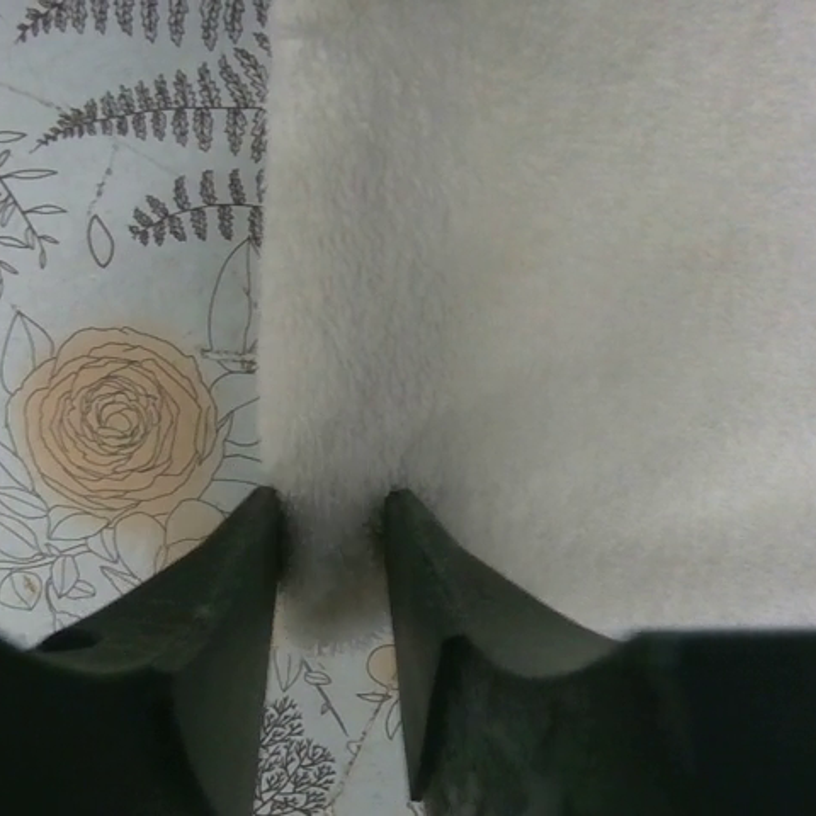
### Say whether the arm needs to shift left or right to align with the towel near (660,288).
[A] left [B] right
[B] right

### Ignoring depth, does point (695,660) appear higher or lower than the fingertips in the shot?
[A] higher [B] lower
[B] lower

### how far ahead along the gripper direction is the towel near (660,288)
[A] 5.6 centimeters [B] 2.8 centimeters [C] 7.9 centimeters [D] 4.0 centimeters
[B] 2.8 centimeters

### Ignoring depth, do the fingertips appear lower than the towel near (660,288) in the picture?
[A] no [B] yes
[B] yes

